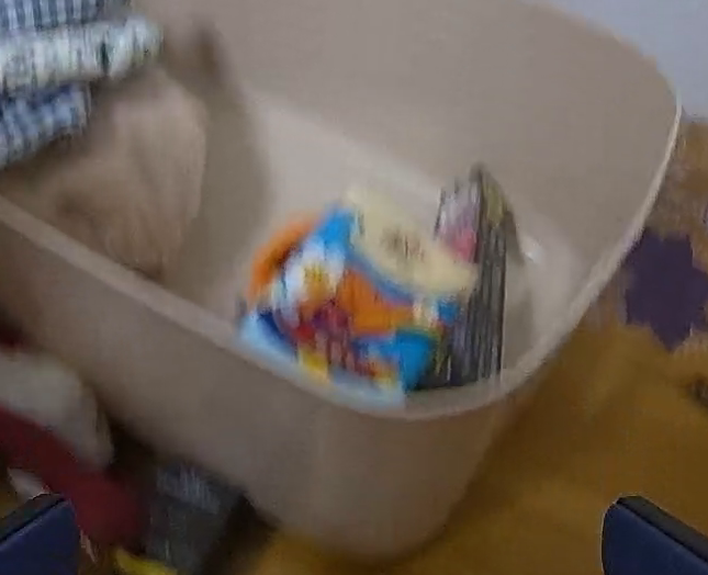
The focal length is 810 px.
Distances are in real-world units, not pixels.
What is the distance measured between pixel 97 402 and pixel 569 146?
214 mm

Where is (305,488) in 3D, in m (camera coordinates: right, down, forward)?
(-0.014, 0.058, 0.232)

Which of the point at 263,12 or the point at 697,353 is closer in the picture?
the point at 697,353

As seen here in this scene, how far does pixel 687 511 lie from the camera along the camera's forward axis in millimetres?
299

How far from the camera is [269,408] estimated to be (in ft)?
0.663

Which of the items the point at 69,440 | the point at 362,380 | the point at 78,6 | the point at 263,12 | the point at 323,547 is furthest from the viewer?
the point at 263,12

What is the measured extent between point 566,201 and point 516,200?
2.7 centimetres

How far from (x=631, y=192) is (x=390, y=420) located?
0.509 feet

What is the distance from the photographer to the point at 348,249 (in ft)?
0.759

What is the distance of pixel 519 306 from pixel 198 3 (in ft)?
0.730

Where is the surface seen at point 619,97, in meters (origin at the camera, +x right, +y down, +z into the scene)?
(0.103, -0.075, 0.303)

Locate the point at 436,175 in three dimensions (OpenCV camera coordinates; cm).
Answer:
(3.9, -5.4, 38.8)

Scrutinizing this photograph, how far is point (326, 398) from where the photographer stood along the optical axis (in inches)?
7.18

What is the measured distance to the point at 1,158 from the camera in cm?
27.1

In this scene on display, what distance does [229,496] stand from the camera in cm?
25.6

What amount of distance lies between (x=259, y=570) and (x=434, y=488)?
83 mm

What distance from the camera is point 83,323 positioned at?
0.224 m

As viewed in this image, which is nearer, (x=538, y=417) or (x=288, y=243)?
(x=288, y=243)

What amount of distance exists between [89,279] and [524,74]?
208 mm

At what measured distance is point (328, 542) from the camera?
265 mm

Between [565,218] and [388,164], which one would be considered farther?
[388,164]

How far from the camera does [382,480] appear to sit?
0.212m

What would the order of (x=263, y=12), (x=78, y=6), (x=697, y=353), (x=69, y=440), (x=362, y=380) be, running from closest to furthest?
(x=362, y=380) < (x=69, y=440) < (x=78, y=6) < (x=697, y=353) < (x=263, y=12)
